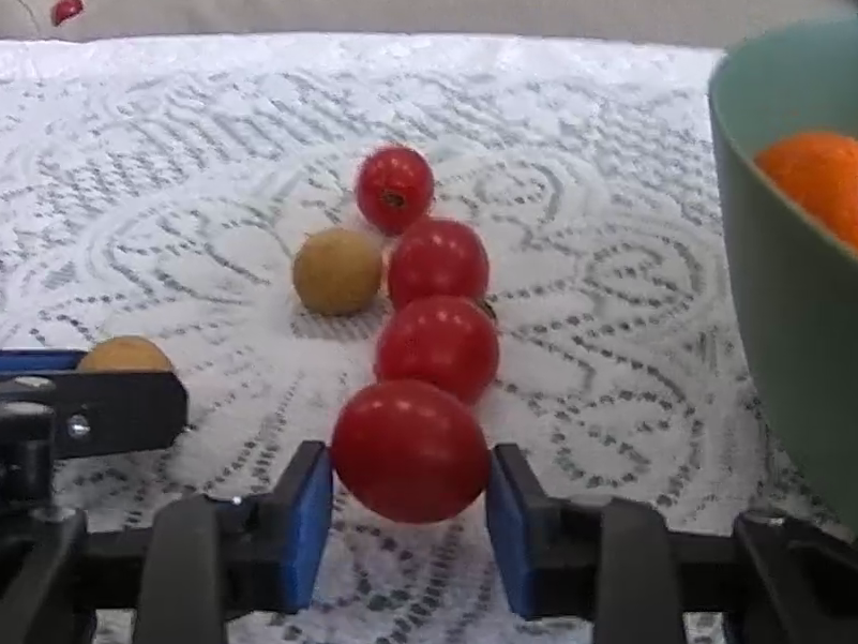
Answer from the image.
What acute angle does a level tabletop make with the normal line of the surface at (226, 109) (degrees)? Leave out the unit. 90
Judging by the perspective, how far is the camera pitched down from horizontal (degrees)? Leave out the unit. 37
